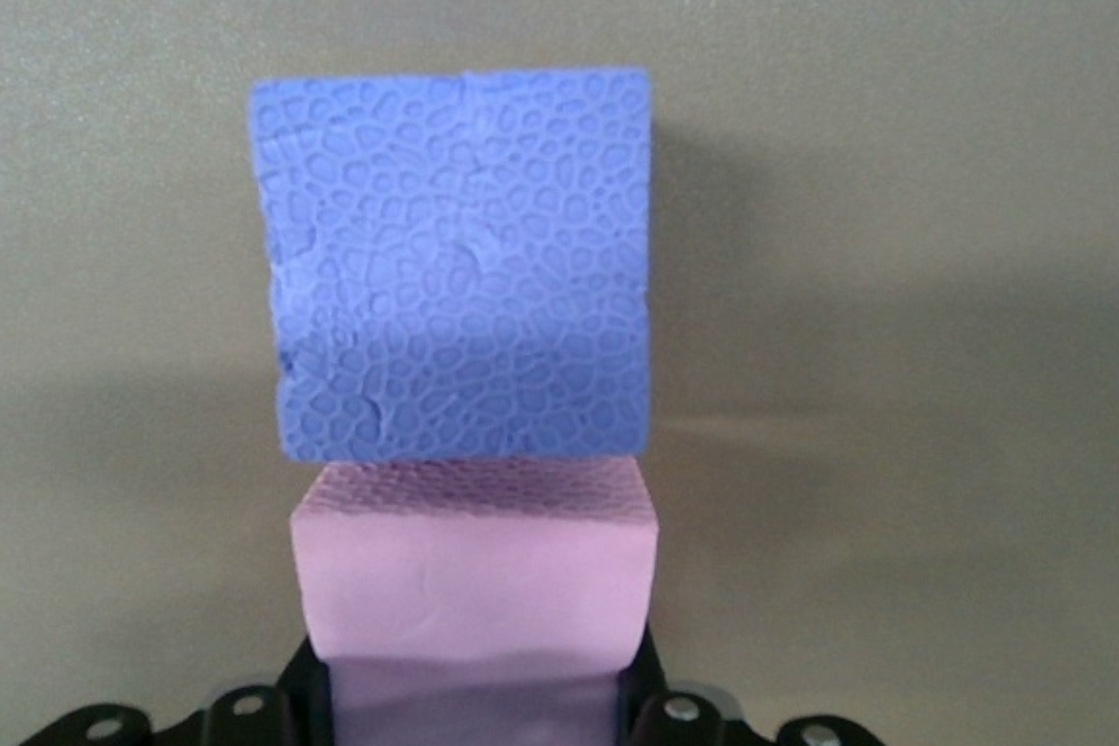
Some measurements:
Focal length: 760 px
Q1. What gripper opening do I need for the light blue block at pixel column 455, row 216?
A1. 5.5 cm

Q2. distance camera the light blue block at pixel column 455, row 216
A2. 10.9 cm

